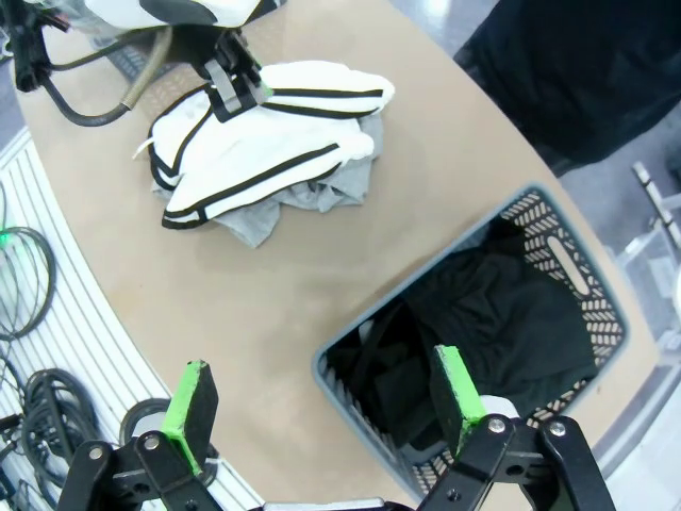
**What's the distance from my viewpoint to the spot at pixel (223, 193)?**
Roughly 405 mm.

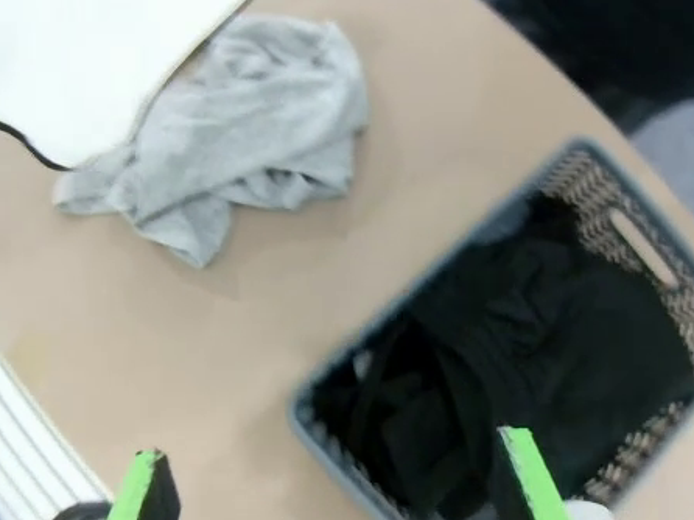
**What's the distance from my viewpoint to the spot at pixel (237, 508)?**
Roughly 447 mm.

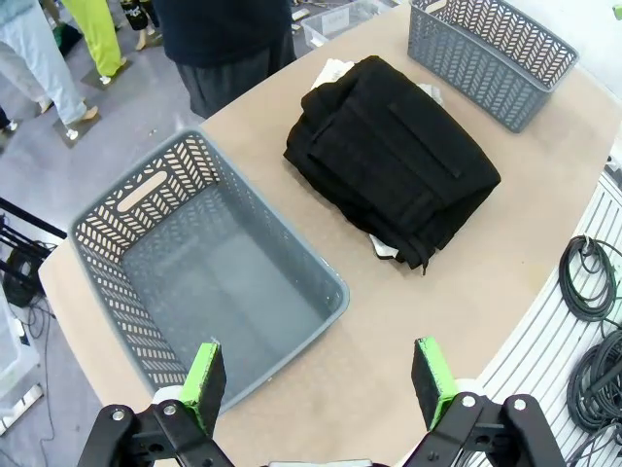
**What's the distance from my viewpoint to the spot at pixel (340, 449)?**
Roughly 382 mm.

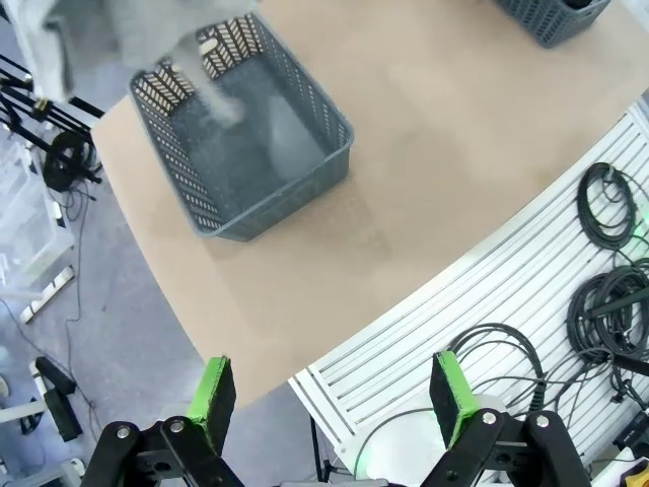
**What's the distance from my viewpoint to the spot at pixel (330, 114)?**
Roughly 446 mm.

